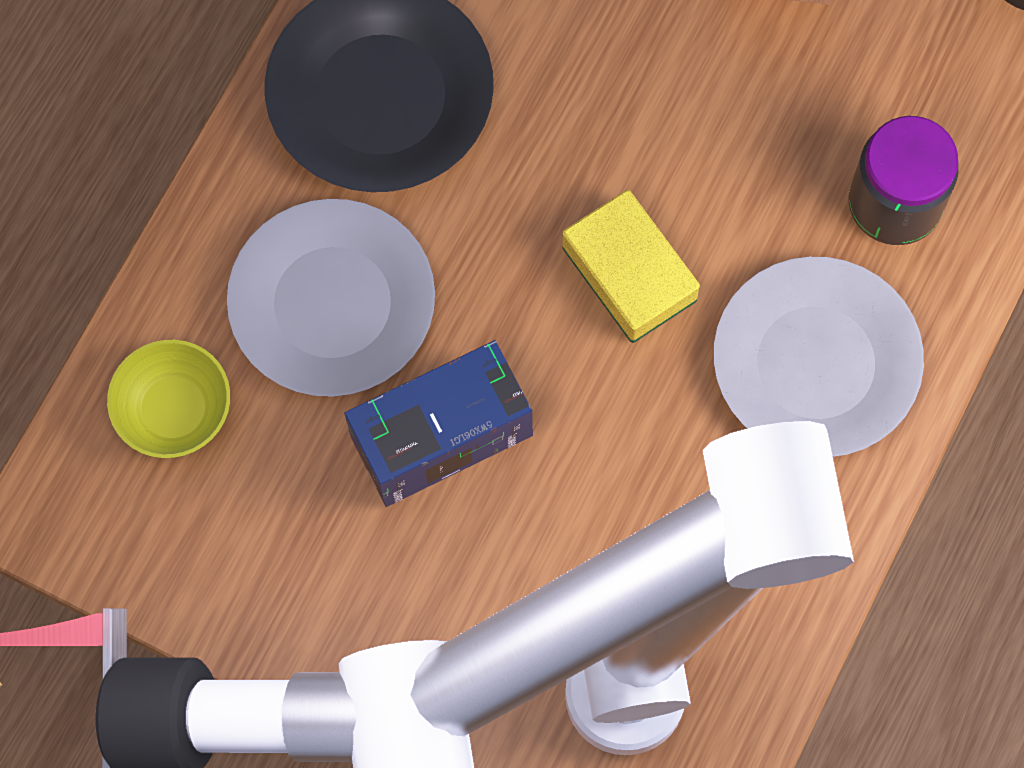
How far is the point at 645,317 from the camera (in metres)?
2.030

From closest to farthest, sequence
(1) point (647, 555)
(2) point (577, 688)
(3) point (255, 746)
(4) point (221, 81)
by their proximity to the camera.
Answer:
(1) point (647, 555) → (3) point (255, 746) → (2) point (577, 688) → (4) point (221, 81)

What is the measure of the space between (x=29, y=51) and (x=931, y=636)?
122.2cm

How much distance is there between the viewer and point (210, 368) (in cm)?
204.0

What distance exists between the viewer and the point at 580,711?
76.50 inches

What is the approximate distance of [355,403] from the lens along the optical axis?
205.2 centimetres

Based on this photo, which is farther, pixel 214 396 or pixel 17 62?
pixel 17 62

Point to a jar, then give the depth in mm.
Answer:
[903,180], 1993 mm

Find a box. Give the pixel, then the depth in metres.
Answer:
(440,423), 1.968 metres

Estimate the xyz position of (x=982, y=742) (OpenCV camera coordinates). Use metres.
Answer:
(0.500, 0.381, 2.675)

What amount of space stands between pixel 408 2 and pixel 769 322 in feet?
1.349

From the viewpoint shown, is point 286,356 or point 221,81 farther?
point 221,81

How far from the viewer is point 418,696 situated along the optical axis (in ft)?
4.901

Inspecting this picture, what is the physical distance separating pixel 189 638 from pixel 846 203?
0.648 m

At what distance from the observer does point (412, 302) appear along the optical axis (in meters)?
2.063

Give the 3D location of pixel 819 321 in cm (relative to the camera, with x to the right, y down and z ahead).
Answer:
(25.2, -5.1, 206.4)

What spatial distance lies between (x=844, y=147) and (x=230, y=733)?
83.8 centimetres

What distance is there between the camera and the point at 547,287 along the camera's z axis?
2.079 meters

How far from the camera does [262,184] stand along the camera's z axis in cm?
210.7
